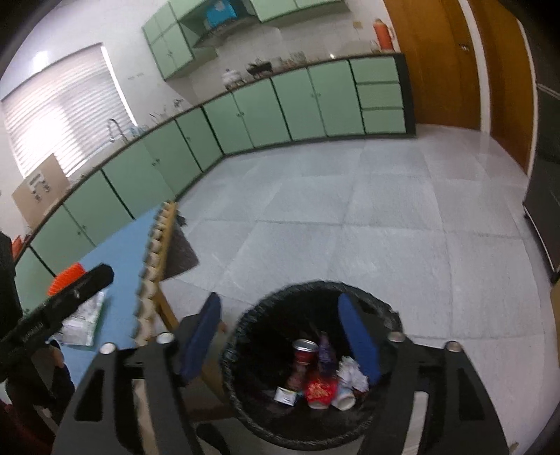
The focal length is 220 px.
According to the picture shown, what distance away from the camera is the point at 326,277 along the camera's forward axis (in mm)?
804

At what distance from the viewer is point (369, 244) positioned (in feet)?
2.789

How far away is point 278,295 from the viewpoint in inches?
17.72

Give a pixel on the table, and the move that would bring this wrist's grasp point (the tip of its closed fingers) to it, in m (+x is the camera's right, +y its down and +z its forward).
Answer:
[119,251], offset (-0.370, -0.006, 0.261)

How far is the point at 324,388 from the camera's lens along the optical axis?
415mm

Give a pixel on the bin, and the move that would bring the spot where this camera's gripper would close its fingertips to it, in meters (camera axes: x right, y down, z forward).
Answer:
(238, 336), offset (-0.087, 0.164, 0.273)

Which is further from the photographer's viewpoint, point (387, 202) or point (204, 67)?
point (204, 67)

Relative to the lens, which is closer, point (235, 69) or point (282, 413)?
point (282, 413)

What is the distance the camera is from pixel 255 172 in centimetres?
178.4

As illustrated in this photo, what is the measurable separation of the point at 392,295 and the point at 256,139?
2.045 meters

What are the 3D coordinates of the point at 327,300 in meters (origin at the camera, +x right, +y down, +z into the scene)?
(0.098, 0.129, 0.432)

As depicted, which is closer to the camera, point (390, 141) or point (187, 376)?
point (187, 376)

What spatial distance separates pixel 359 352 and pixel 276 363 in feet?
1.464

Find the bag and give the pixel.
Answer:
[82, 326]

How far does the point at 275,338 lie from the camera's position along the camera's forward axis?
1.505 feet

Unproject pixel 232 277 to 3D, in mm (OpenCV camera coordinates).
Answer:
(-220, 179, 961)

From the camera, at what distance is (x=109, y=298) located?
0.896ft

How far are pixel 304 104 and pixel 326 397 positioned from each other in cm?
201.3

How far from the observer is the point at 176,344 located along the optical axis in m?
0.071

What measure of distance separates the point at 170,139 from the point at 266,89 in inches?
41.28

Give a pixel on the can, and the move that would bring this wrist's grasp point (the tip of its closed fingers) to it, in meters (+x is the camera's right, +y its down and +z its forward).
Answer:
[303,354], offset (0.052, 0.234, 0.321)
